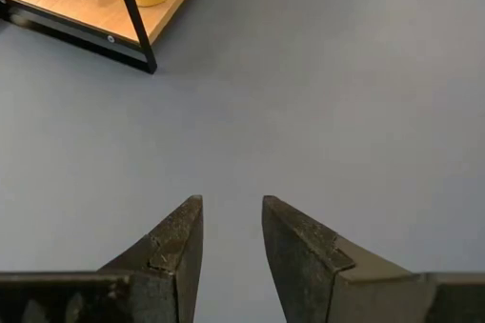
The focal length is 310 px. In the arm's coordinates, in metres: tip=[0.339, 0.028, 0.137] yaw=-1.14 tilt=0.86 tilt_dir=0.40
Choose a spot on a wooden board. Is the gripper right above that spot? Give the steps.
Wooden board: at (83, 0)
Spot straight below the gripper: (213, 272)
Error right in the image ≈ -0.130 m
Error up in the image ≈ 0.247 m
Image right, in the arm's axes = (cos(yaw), sin(yaw)) = (cos(-1.14), sin(-1.14)) = (0.418, -0.909)
Image up, in the arm's axes = (-sin(yaw), cos(yaw)) = (0.909, 0.418)
Move = error right * image right + error up * image up = -0.130 * (0.418, -0.909) + 0.247 * (0.909, 0.418) = (0.170, 0.221) m
Goal = tip + move = (0.339, 0.028) + (0.170, 0.221) = (0.509, 0.249) m
Length of the move = sqrt(0.170^2 + 0.221^2) = 0.279 m
Lined up (within 0.02 m)? 0.279 >= 0.02, so no
